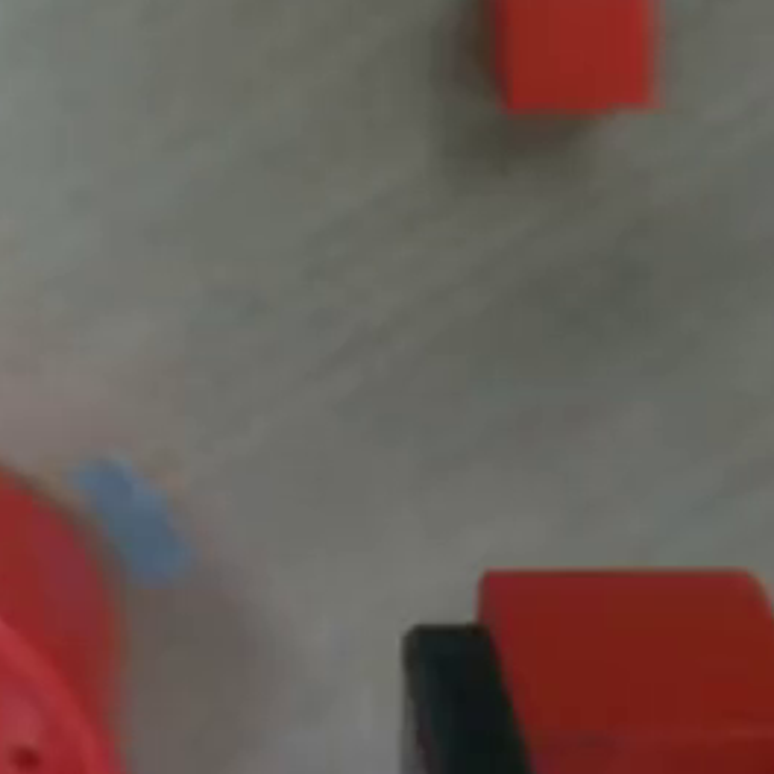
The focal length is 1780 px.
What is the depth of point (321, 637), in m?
0.35
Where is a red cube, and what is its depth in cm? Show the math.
Position in the image: (576, 19)
Edge pixels: (494, 36), (655, 36)
Size in the image = 655 - 494 = 161 px
Real size ≈ 2.7 cm
Distance from the camera = focal length * real size / size in the image = 1780 * 2.7 / 161 = 29.9 cm
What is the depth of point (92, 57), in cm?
33.2
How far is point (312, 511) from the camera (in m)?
0.35
